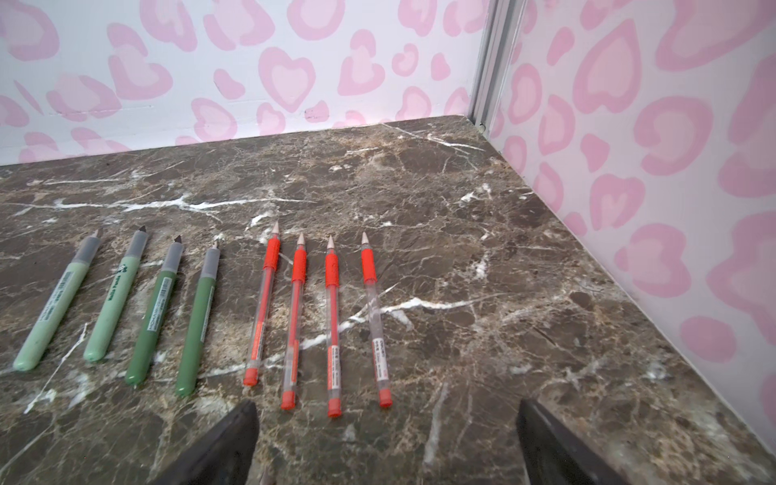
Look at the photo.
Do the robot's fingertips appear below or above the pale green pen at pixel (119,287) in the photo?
below
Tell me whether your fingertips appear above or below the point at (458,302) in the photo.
below
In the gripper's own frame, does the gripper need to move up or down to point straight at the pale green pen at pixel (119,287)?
down
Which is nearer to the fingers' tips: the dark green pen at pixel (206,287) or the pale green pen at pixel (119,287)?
the dark green pen
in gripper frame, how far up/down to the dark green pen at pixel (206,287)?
down by 3.6 cm
